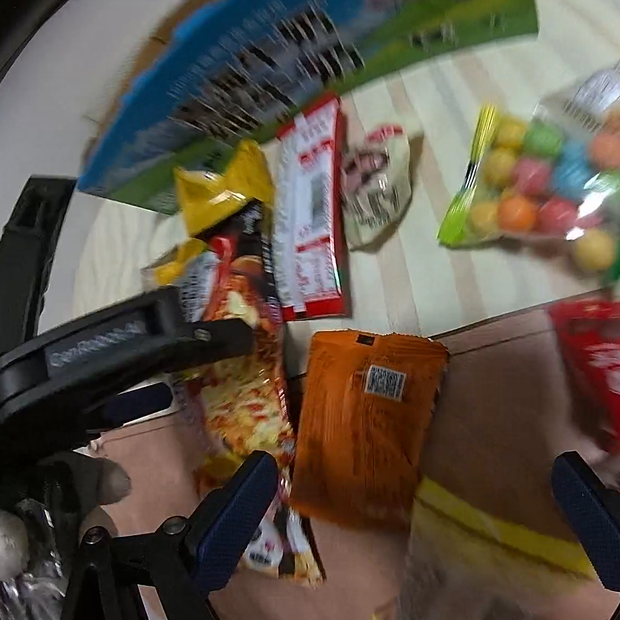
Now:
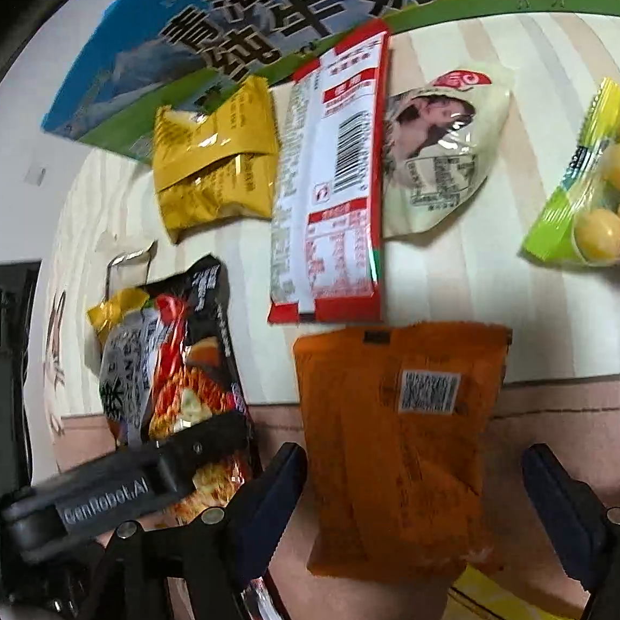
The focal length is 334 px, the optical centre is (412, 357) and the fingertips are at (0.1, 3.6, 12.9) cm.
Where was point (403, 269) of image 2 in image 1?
[362, 270]
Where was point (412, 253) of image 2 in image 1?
[368, 257]
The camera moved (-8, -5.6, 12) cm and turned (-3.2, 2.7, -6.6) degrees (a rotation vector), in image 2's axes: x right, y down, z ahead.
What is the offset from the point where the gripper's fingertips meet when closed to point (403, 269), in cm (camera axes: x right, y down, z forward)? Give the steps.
In image 1: (362, 270)
Lens distortion: too large to triangulate
Depth by eye ≈ 11.7 cm
Right of the camera = (x - centre x) * depth / focal length = (403 - 412) * 11.7 / 334 = -0.3 cm
Down from the camera = (y - centre y) * depth / focal length = (269 - 357) * 11.7 / 334 = -3.1 cm
From the fingertips = (right, down, depth) - fingertips = (-0.3, -3.1, 11.7) - (0.1, 3.6, 12.9) = (-0.4, -6.7, -1.2) cm
Is that point where the fingertips would close? no
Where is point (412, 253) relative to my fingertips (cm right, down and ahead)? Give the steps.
In image 1: (368, 257)
Lens distortion: too large to triangulate
Depth by eye ≈ 11.6 cm
Right of the camera = (x - centre x) * depth / focal length = (412 - 412) * 11.6 / 334 = 0.0 cm
Down from the camera = (y - centre y) * depth / focal length = (253 - 357) * 11.6 / 334 = -3.6 cm
From the fingertips = (right, down, depth) - fingertips = (0.0, -3.6, 11.6) - (0.1, 3.6, 12.9) = (-0.1, -7.2, -1.3) cm
Is that point where the fingertips would close? no
